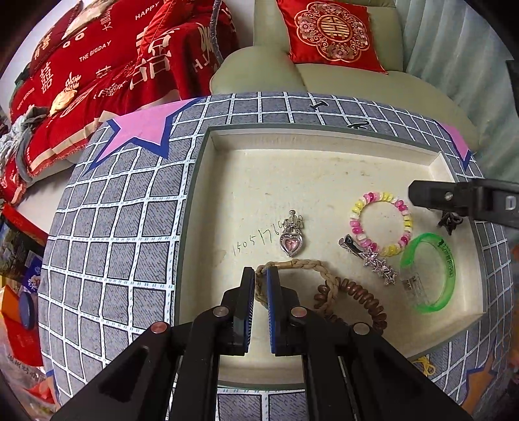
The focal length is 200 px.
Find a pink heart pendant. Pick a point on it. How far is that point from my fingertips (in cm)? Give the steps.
Where the fingertips would meet: at (261, 273), depth: about 13.1 cm
Pink heart pendant: at (291, 243), depth: about 15.2 cm
Forward = object depth - fingertip depth = 15.2 - 13.1 = 2.1 cm
Right of the fingertips: about 2.3 cm
Down from the fingertips: about -1.8 cm
Straight-line distance = sqrt(forward^2 + right^2 + down^2) = sqrt(2.1^2 + 2.3^2 + (-1.8)^2) = 3.6 cm
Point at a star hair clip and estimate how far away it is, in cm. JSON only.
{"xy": [379, 266], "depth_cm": 14.2}
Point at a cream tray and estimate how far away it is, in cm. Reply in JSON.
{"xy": [255, 174], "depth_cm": 18.6}
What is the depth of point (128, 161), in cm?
20.6
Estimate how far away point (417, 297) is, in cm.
13.2
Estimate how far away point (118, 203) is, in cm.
18.2
